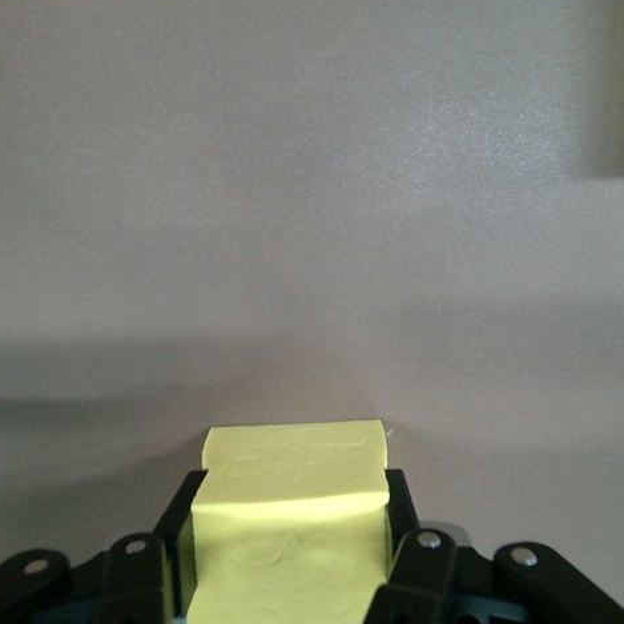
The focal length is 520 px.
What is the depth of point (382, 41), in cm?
17.5
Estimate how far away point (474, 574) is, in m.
0.109
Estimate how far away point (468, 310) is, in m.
0.188
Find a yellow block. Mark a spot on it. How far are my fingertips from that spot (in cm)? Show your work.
Where the fingertips would meet: at (295, 494), depth ~ 16.4 cm
Yellow block: at (292, 498), depth ~ 12.9 cm
Forward = object depth - fingertip depth = 12.9 - 16.4 = -3.5 cm
Right of the fingertips ~ 0.2 cm
Down from the fingertips ~ -1.2 cm
Total distance = sqrt(forward**2 + right**2 + down**2) = sqrt((-3.5)**2 + 0.2**2 + (-1.2)**2) = 3.7 cm
